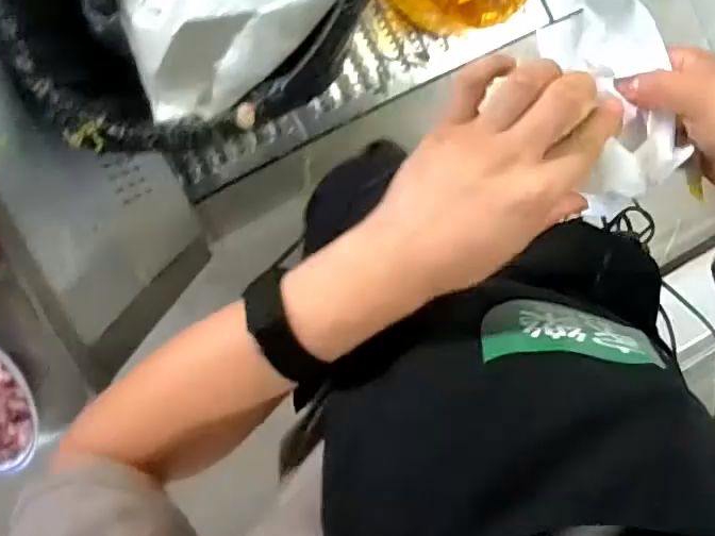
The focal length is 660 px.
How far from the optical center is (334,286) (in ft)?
1.118

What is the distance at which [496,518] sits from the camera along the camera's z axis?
24.0 cm

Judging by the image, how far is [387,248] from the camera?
0.334 meters

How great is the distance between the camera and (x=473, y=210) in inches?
12.49

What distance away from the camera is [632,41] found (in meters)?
0.327
